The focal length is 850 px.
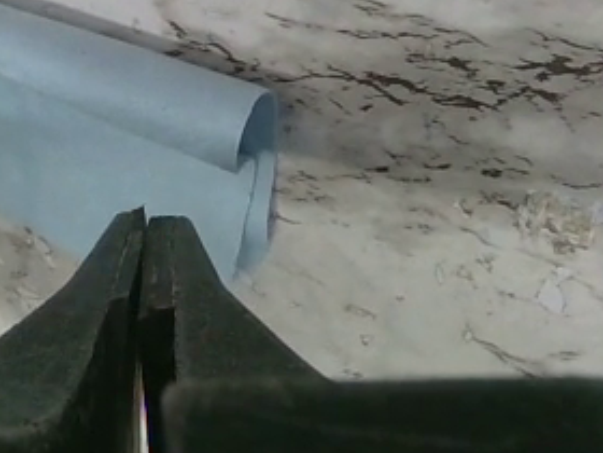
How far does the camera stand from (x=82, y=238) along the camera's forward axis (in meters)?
0.197

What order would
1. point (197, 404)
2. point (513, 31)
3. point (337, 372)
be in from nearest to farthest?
point (197, 404), point (513, 31), point (337, 372)

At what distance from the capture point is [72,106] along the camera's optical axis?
6.52 inches

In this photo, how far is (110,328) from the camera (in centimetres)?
9.3

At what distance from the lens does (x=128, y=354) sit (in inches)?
3.56

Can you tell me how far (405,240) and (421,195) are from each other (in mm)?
12

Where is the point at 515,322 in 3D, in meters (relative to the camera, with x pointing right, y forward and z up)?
(0.040, 0.171, -0.018)

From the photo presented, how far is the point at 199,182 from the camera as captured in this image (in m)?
0.169

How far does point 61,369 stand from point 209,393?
0.050 meters

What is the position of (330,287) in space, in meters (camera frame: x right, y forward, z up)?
(0.006, 0.183, -0.012)

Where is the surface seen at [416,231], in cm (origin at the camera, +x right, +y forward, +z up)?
(2.1, 16.5, -0.1)

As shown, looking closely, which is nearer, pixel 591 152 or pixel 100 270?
pixel 100 270

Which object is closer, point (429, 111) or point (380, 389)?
point (380, 389)

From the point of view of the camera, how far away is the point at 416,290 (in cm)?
17.5

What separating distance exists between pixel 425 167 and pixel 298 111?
0.025 m

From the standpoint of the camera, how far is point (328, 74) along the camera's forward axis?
149 mm

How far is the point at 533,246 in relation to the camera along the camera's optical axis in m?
0.158

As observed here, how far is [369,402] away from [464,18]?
0.109 meters

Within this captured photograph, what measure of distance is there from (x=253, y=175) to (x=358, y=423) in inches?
5.16

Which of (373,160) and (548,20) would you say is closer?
(548,20)

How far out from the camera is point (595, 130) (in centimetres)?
13.9

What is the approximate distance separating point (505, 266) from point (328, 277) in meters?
0.037

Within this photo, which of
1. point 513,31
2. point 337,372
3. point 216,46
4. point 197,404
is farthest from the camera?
point 337,372
